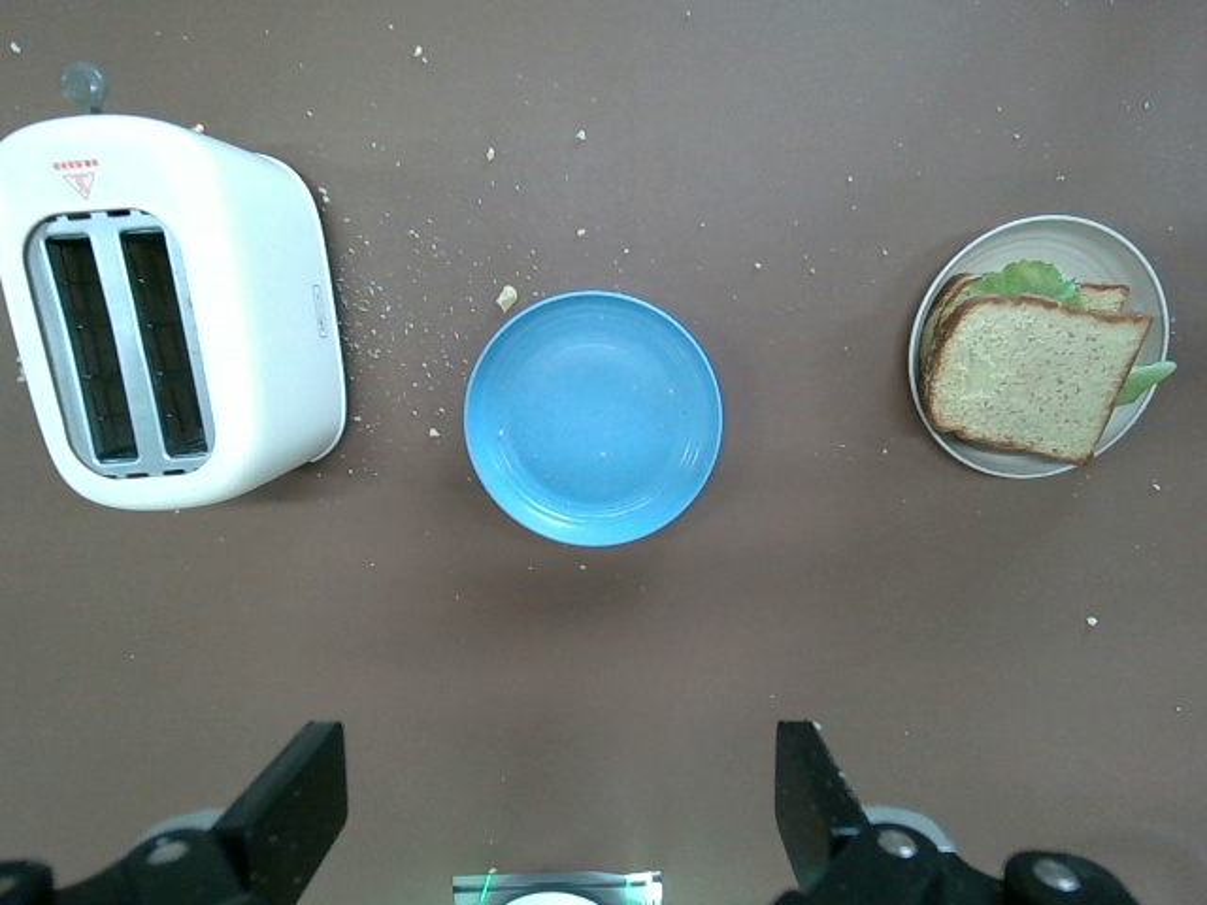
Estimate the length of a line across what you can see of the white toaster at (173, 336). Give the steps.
Physical size ≈ 21.4 cm
Opposite edges: (139, 117), (200, 504)
Size in pixels = √((200 - 139)² + (504 - 117)²) = 392 px
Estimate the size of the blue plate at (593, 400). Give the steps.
Physical size ≈ 19.6 cm
Opposite edges: (479, 476), (706, 362)
Size in pixels = √((706 - 479)² + (476 - 362)²) = 254 px
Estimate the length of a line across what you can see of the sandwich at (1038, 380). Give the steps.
Physical size ≈ 12.7 cm
Opposite edges: (1019, 451), (1066, 280)
Size in pixels = √((1066 - 1019)² + (451 - 280)²) = 177 px
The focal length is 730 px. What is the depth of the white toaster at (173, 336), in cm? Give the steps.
Depth = focal length · physical size / size in pixels = 730 · 21.4 / 392 = 39.9 cm
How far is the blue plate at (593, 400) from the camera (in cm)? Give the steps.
Depth = focal length · physical size / size in pixels = 730 · 19.6 / 254 = 56.3 cm
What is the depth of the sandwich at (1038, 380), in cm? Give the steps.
Depth = focal length · physical size / size in pixels = 730 · 12.7 / 177 = 52.4 cm
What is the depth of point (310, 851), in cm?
13.3
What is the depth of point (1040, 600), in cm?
62.3
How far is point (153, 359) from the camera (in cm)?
42.1
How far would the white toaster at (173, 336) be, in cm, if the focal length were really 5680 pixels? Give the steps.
Depth = focal length · physical size / size in pixels = 5680 · 21.4 / 392 = 310.1 cm
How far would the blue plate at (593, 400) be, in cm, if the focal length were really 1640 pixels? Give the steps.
Depth = focal length · physical size / size in pixels = 1640 · 19.6 / 254 = 126.6 cm
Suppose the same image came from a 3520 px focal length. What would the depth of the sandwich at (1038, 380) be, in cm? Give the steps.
Depth = focal length · physical size / size in pixels = 3520 · 12.7 / 177 = 252.6 cm
